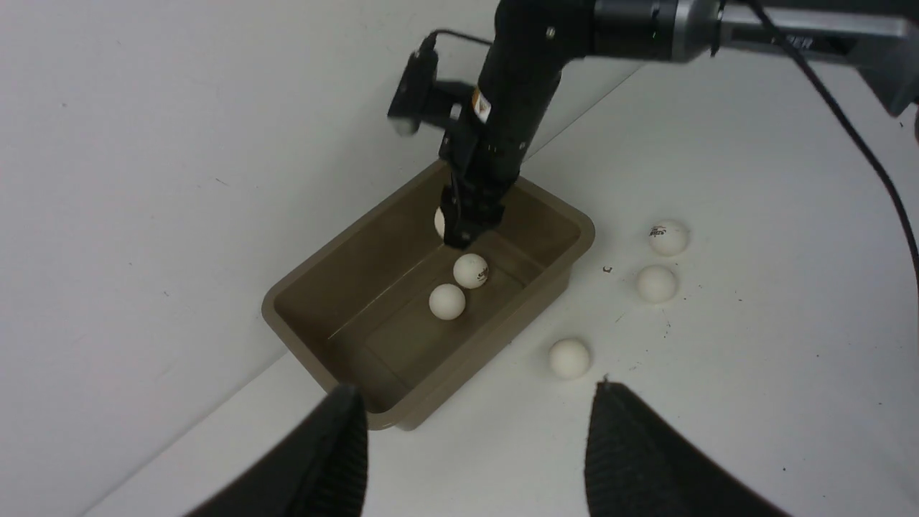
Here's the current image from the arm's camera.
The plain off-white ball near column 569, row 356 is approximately 0.039 meters in width.
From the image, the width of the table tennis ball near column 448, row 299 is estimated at 0.039 meters.
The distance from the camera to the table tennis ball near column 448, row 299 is 0.694 meters.
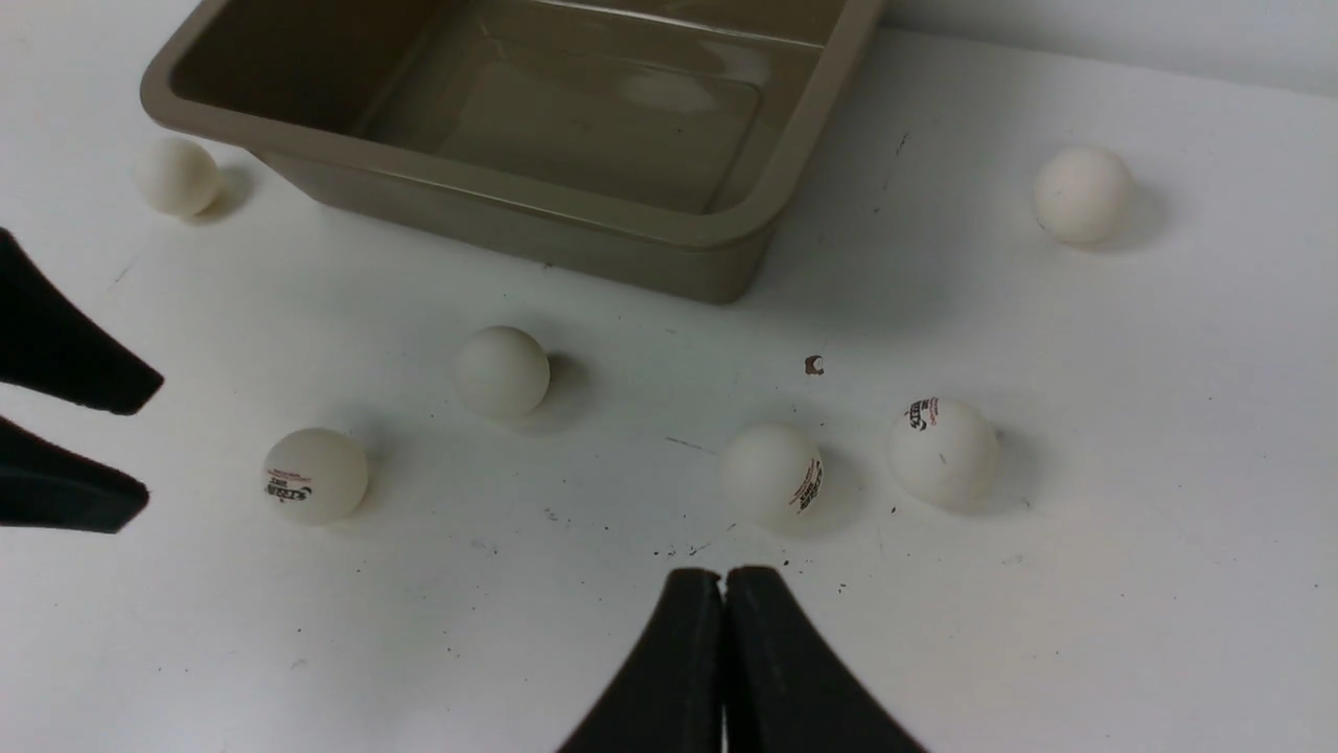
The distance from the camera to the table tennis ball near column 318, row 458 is 0.379 meters.
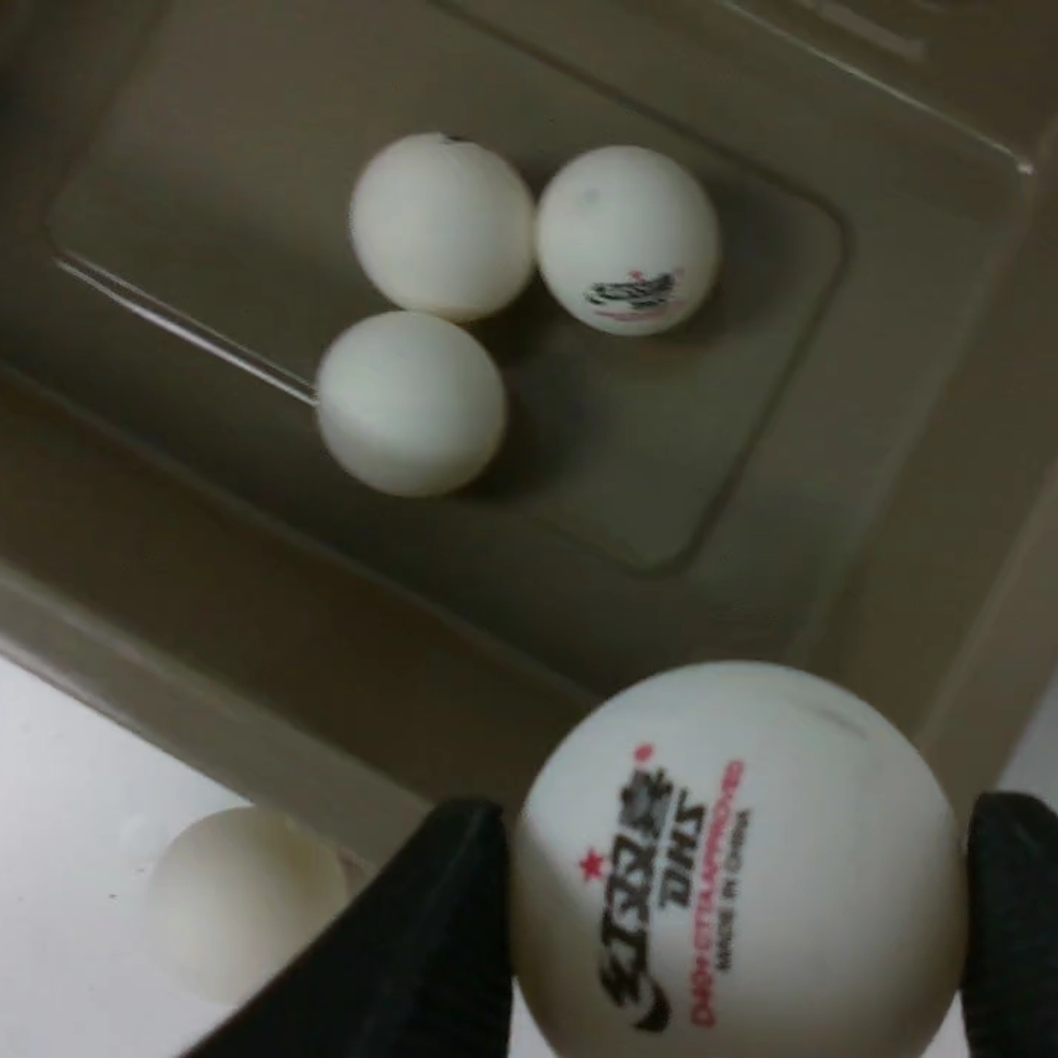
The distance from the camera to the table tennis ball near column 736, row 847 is 0.101 meters.
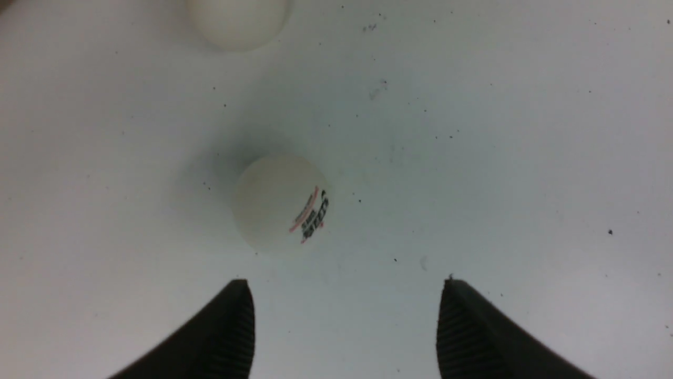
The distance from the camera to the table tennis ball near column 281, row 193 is 0.206 meters.
